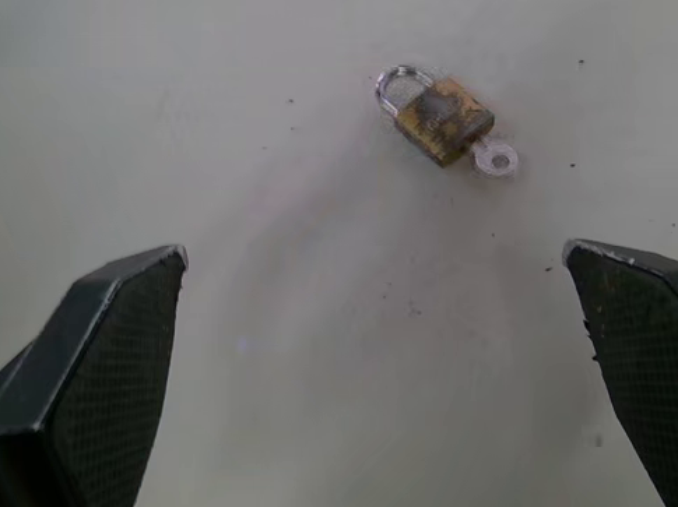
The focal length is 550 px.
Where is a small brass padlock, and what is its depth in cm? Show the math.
Location: (445, 122)
Edges: (424, 150), (471, 96)
Span in pixels = sqrt((471 - 424)^2 + (150 - 96)^2) = 72 px
Physical span: about 2.3 cm
Depth = focal length * physical span / span in pixels = 550 * 2.3 / 72 = 17.6 cm
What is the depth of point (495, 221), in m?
0.157
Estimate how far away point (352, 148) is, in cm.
18.3
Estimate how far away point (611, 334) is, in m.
0.087
